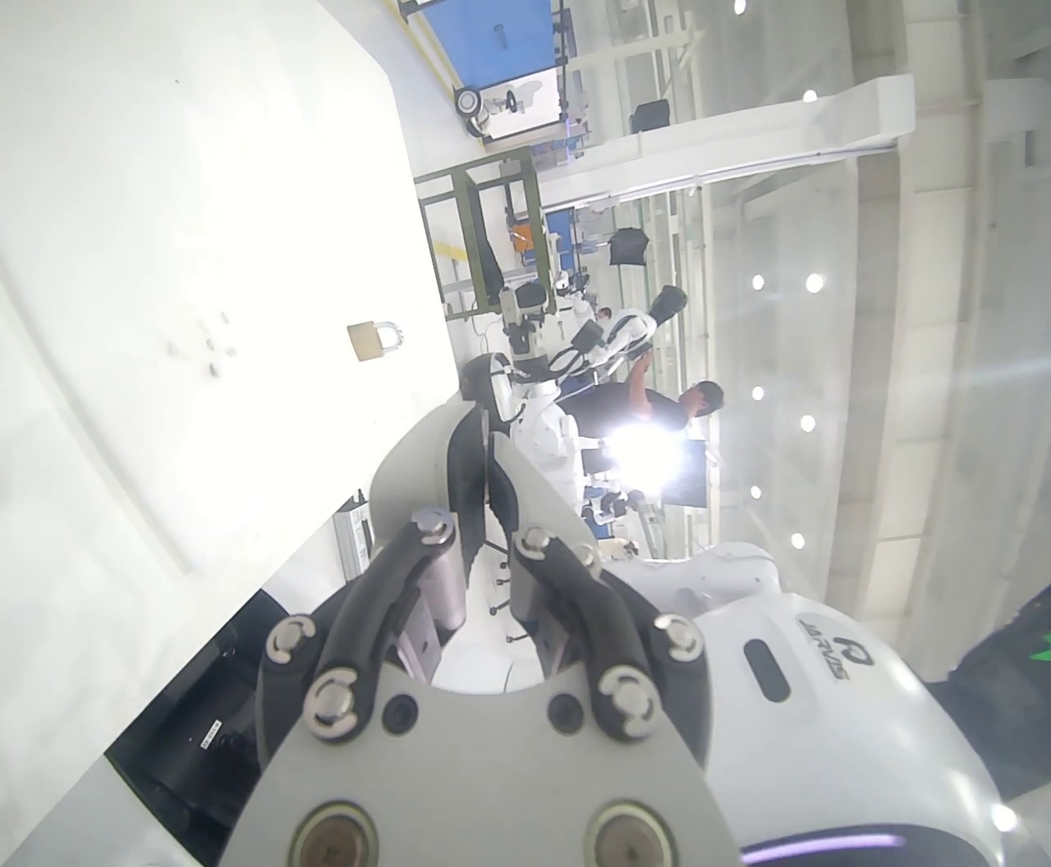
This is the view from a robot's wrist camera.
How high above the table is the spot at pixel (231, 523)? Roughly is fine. About 0 cm.
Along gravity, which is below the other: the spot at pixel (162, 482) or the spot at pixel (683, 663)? The spot at pixel (162, 482).
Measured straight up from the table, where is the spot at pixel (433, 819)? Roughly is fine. About 24 cm.
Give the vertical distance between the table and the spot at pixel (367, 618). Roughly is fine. About 22 cm.
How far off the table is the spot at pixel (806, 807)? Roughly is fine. About 40 cm.
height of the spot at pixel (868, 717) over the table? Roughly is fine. About 46 cm.
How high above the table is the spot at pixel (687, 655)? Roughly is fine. About 27 cm.
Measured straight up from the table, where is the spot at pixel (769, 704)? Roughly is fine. About 39 cm.
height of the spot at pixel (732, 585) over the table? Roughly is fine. About 45 cm.
